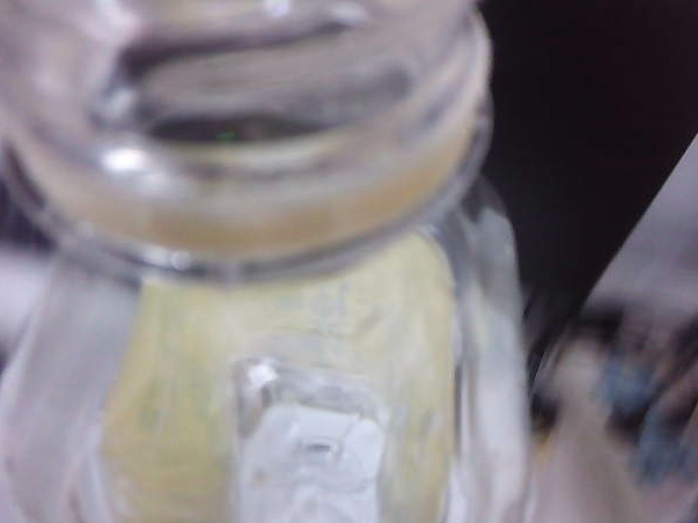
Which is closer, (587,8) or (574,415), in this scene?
(587,8)

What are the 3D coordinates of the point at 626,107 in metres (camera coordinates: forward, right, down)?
(0.358, 0.191, -0.106)

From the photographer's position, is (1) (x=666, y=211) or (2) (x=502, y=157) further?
(1) (x=666, y=211)

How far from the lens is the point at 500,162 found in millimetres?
410

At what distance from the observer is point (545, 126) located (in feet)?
1.252

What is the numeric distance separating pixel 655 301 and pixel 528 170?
0.350 metres

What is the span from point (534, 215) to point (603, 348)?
27.7 cm

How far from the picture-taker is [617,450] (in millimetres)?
529

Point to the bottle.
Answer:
(276, 330)

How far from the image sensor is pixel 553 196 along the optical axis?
0.419m

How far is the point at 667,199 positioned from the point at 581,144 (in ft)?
0.801

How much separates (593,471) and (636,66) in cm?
40.5

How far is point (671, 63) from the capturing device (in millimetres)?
333

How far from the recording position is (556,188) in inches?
16.29

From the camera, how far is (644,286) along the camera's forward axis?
0.630 m

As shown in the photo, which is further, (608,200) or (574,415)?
(574,415)

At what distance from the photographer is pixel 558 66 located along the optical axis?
0.352 meters

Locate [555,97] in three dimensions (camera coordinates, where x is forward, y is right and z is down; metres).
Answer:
(0.366, 0.144, -0.115)
